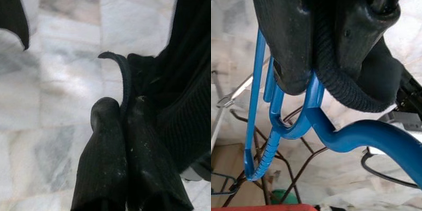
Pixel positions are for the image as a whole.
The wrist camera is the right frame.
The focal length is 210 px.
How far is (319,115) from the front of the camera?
3.46 inches

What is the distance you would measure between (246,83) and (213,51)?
1.150 ft

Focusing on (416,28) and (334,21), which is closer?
(334,21)

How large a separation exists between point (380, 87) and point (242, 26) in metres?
1.015

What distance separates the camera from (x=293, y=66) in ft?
0.228

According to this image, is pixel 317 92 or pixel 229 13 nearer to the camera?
pixel 317 92

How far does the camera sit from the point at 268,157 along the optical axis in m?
0.157

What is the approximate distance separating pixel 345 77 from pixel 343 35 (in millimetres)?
15

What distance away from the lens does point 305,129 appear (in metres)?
0.101

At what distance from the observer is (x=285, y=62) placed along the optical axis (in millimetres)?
68

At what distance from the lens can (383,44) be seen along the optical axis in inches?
4.08

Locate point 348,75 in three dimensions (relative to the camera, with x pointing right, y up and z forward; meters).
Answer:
(0.011, 0.010, 0.071)

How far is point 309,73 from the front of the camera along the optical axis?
0.075 meters

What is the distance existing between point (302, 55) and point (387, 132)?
0.036 m

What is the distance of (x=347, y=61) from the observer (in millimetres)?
66

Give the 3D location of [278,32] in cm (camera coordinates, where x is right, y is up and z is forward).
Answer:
(-1.1, 2.1, 5.9)

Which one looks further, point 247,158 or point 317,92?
point 247,158

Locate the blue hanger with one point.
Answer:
[374, 139]
